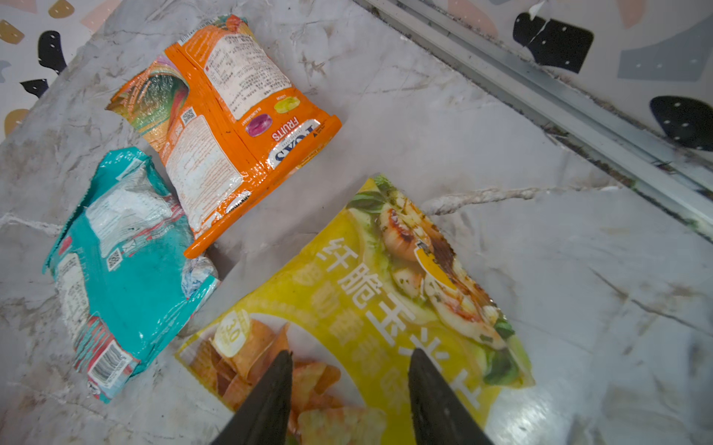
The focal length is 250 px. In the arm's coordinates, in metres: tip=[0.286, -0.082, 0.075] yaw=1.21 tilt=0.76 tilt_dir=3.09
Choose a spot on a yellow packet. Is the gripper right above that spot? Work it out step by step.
Yellow packet: pixel (367, 300)
Spot straight below the gripper: (360, 356)
Error right in the image ≈ 0.002 m
Error up in the image ≈ 0.021 m
Image right, in the arm's axes = (cos(yaw), sin(yaw)) = (cos(1.21), sin(1.21)) = (0.353, 0.936)
Image up, in the arm's axes = (-sin(yaw), cos(yaw)) = (-0.936, 0.353)
Move = error right × image right + error up × image up = 0.002 × (0.353, 0.936) + 0.021 × (-0.936, 0.353) = (-0.019, 0.009) m
Goal = tip + move = (0.286, -0.082) + (-0.019, 0.009) = (0.267, -0.073) m
Distance to move = √((-0.019)² + 0.009²) = 0.021 m
Lined up (within 0.02 m)? 0.021 ≥ 0.02, so no
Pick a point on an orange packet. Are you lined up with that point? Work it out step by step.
Orange packet: pixel (224, 127)
Spot straight below the gripper: (360, 356)
Error right in the image ≈ -0.096 m
Error up in the image ≈ 0.123 m
Image right, in the arm's axes = (cos(yaw), sin(yaw)) = (cos(1.21), sin(1.21)) = (0.353, 0.936)
Image up, in the arm's axes = (-sin(yaw), cos(yaw)) = (-0.936, 0.353)
Move = error right × image right + error up × image up = -0.096 × (0.353, 0.936) + 0.123 × (-0.936, 0.353) = (-0.149, -0.046) m
Goal = tip + move = (0.286, -0.082) + (-0.149, -0.046) = (0.137, -0.128) m
Distance to move = √((-0.149)² + (-0.046)²) = 0.156 m
Lined up (within 0.02 m)? 0.156 ≥ 0.02, so no
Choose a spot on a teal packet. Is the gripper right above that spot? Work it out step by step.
Teal packet: pixel (127, 277)
Spot straight below the gripper: (360, 356)
Error right in the image ≈ -0.173 m
Error up in the image ≈ 0.033 m
Image right, in the arm's axes = (cos(yaw), sin(yaw)) = (cos(1.21), sin(1.21)) = (0.353, 0.936)
Image up, in the arm's axes = (-sin(yaw), cos(yaw)) = (-0.936, 0.353)
Move = error right × image right + error up × image up = -0.173 × (0.353, 0.936) + 0.033 × (-0.936, 0.353) = (-0.092, -0.150) m
Goal = tip + move = (0.286, -0.082) + (-0.092, -0.150) = (0.194, -0.232) m
Distance to move = √((-0.092)² + (-0.150)²) = 0.176 m
Lined up (within 0.02 m)? 0.176 ≥ 0.02, so no
